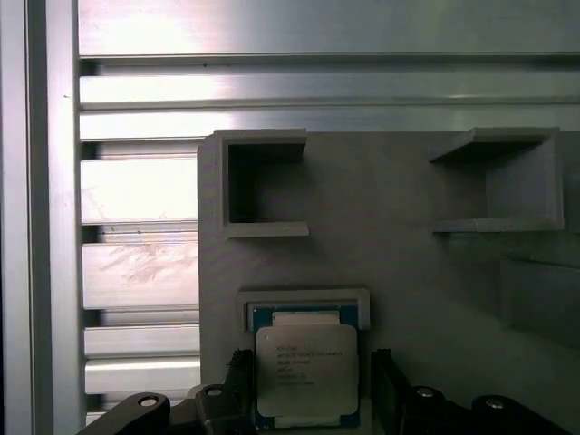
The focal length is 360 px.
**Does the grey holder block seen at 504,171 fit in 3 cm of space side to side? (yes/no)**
No

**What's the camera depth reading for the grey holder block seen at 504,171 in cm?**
15.5 cm

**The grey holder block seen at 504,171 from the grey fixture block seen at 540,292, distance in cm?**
5.3 cm

